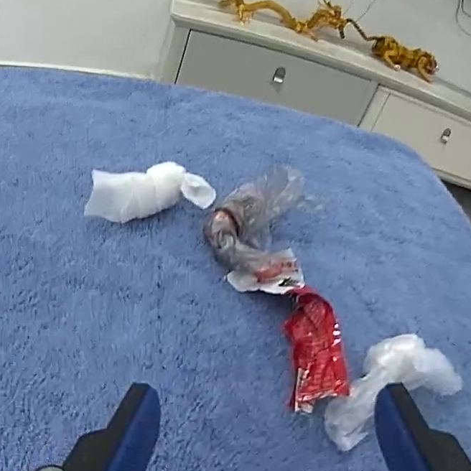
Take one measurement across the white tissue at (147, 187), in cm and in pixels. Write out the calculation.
Real size ≈ 3.1 cm
Edge pixels: (146, 170), (151, 215)
Size in pixels = sqrt((151 - 146)^2 + (215 - 170)^2) = 45 px
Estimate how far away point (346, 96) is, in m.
1.234
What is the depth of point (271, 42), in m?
1.069
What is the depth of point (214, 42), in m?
1.038
